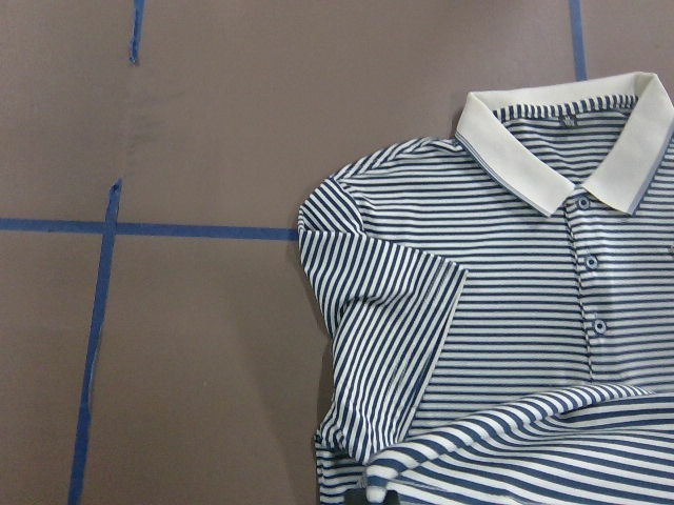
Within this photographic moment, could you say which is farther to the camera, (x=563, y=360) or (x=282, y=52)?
(x=282, y=52)

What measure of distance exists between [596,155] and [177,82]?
368 mm

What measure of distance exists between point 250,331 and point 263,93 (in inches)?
8.11

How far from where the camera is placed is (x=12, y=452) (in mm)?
364

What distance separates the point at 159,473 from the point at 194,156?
25.2 cm

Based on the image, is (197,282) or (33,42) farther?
(33,42)

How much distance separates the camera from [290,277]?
39.6cm

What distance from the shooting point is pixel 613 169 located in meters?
0.409

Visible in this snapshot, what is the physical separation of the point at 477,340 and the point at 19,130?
0.421m

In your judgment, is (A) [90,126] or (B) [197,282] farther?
(A) [90,126]

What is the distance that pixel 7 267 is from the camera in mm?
392

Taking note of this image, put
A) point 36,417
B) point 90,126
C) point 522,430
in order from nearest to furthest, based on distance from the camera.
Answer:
point 522,430 → point 36,417 → point 90,126

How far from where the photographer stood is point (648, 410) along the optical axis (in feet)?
0.948

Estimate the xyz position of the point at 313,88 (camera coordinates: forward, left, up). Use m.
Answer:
(0.428, 0.021, 0.146)

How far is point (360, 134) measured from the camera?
1.382 ft

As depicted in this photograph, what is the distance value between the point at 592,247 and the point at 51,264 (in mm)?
435

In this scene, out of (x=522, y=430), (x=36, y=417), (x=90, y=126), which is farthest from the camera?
(x=90, y=126)

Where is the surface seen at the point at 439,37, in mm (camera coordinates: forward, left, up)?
(439, -92, 196)

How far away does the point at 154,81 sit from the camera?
1.403 feet

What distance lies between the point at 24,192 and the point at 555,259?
0.440 meters

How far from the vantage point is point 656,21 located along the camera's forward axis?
0.444m

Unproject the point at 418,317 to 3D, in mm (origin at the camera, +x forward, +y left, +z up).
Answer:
(385, -64, -49)

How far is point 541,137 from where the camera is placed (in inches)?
16.56
